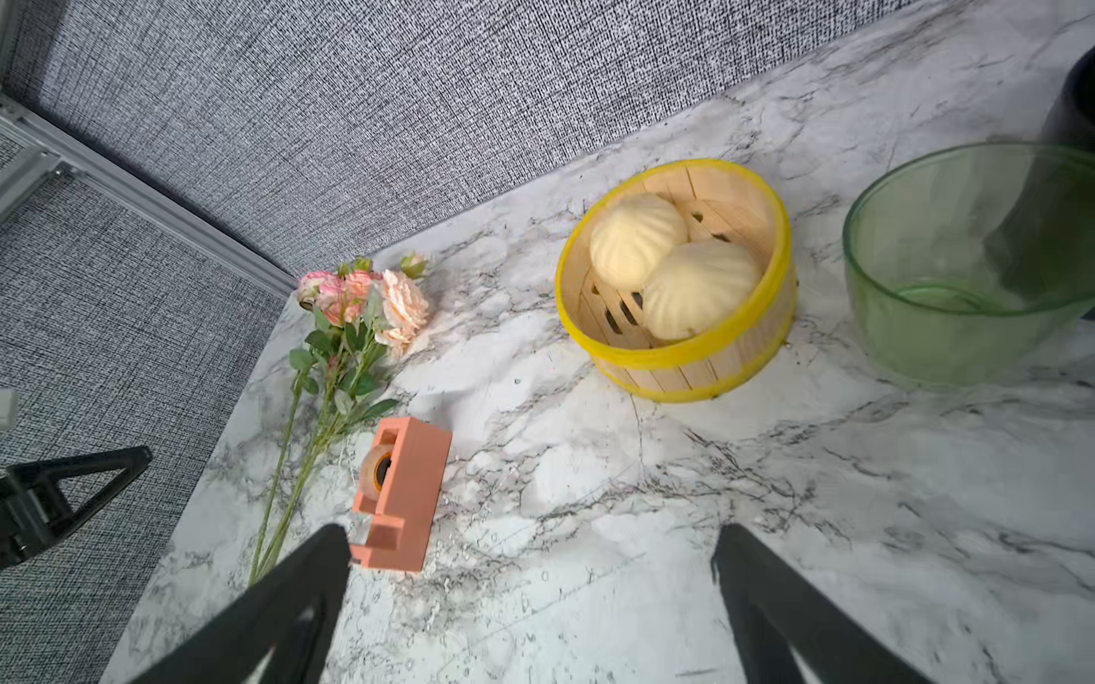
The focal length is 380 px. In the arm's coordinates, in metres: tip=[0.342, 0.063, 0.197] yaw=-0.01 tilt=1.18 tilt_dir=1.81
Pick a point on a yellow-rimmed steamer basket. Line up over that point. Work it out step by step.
Yellow-rimmed steamer basket: at (700, 366)
Spot straight below the gripper: (703, 605)
Offset right in the image ≈ 0.038 m
Offset up in the image ≈ 0.114 m
Image right, in the arm's axes = (cos(yaw), sin(yaw)) = (cos(-0.01), sin(-0.01)) = (1.000, -0.010)
Image up, in the arm's axes = (-sin(yaw), cos(yaw)) = (0.010, 1.000)
Move = offset right × image right + offset up × image up = 0.038 × (1.000, -0.010) + 0.114 × (0.010, 1.000) = (0.039, 0.114) m
New position = tip + move = (0.342, 0.063) + (0.039, 0.114) = (0.381, 0.177) m
Distance to move = √(0.039² + 0.114²) = 0.120 m
Lined up already (within 0.02 m)? 0.120 ≥ 0.02, so no
